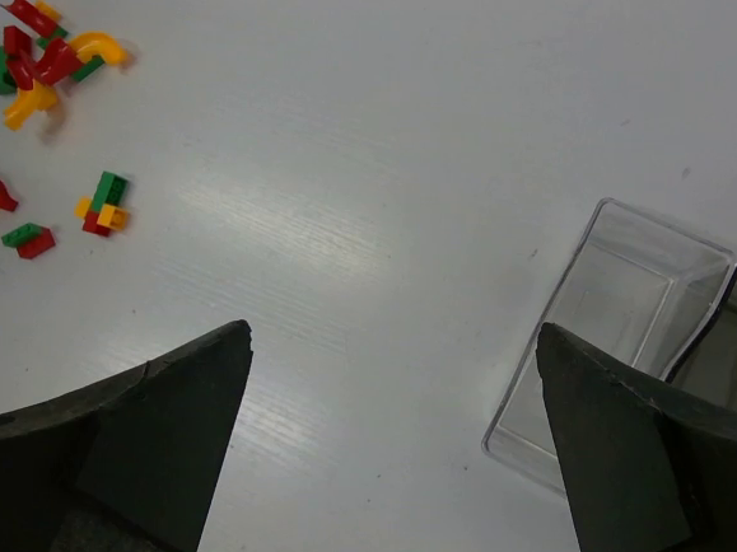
[request] If the left and right halves of the photo were swapped, would the green lego at column 112, row 186 end up in the right half?
[reply] yes
[request] Going to the green lego at column 112, row 186 and then back again, does the gripper move rightward first, in the camera's view?
[reply] no
